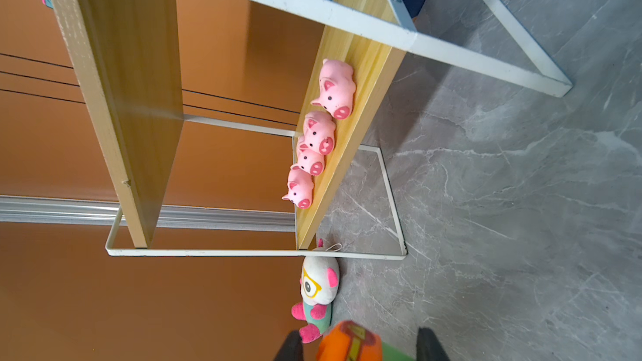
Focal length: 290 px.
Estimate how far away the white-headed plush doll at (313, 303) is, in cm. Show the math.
Physical size: about 19.1 cm
Edges: (305, 343), (323, 256)
Size in the image = sqrt((323 - 305)^2 + (343 - 256)^2) = 89 px
Distance from the camera = focal length * physical size / size in the image = 290 * 19.1 / 89 = 62.2 cm
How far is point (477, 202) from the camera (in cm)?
32.3
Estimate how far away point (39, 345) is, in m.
0.600
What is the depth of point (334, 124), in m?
0.275
